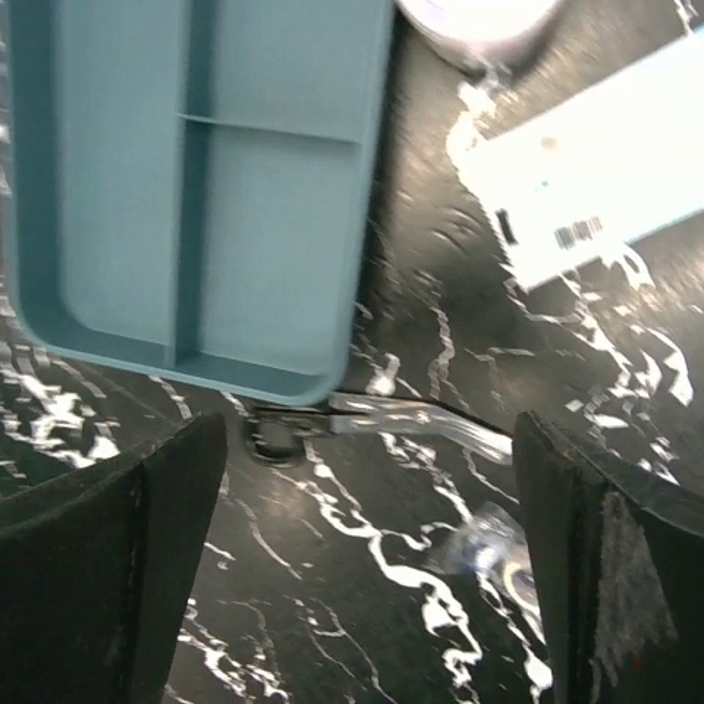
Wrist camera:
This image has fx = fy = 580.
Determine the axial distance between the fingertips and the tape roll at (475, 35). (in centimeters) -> 11.0 cm
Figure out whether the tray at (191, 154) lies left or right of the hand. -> left
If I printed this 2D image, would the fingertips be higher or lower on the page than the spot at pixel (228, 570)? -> higher
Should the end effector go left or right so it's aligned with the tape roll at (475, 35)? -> right
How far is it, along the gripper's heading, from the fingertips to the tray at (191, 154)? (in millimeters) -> 135 mm
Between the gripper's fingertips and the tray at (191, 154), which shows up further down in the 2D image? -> the gripper's fingertips
